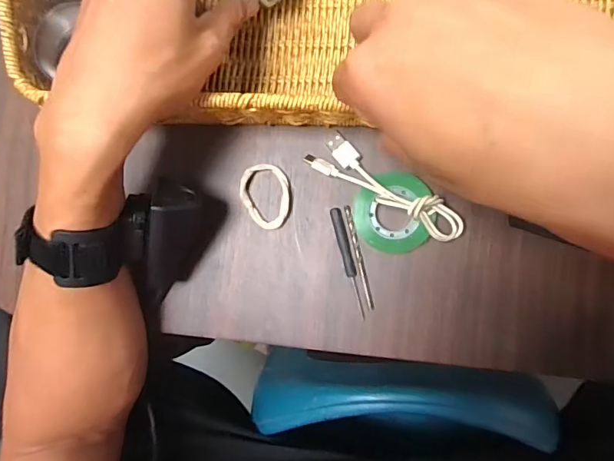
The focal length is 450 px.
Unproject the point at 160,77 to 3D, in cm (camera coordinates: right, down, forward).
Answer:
(-7.4, -7.7, 22.9)

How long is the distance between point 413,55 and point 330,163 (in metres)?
0.15

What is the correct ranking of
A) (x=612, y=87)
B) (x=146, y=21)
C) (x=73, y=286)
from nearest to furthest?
(x=612, y=87) → (x=146, y=21) → (x=73, y=286)

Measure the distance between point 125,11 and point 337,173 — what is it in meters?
0.15

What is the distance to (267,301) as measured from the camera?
0.32m

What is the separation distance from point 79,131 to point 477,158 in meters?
0.18

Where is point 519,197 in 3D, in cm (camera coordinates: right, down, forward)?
(6.9, -1.1, 14.5)

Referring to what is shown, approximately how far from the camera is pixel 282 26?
1.043 ft

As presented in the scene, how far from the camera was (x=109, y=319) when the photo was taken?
282 mm

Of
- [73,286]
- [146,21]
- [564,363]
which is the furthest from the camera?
[564,363]

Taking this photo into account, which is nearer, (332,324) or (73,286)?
(73,286)

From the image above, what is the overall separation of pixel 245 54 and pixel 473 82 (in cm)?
21.4

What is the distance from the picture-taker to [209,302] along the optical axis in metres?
0.33

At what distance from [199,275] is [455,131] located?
23.1cm

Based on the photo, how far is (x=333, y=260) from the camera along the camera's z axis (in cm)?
31.7

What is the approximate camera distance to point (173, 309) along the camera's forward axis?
332mm

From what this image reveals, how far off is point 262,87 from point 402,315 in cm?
18.7

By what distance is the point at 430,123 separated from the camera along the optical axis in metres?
0.16

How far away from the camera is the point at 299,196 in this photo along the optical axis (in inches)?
12.65

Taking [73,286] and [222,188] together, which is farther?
[222,188]

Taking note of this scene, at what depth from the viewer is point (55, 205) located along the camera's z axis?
0.24m

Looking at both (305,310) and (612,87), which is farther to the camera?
(305,310)

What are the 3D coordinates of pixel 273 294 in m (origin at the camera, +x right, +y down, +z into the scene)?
(-0.024, 0.046, 0.322)
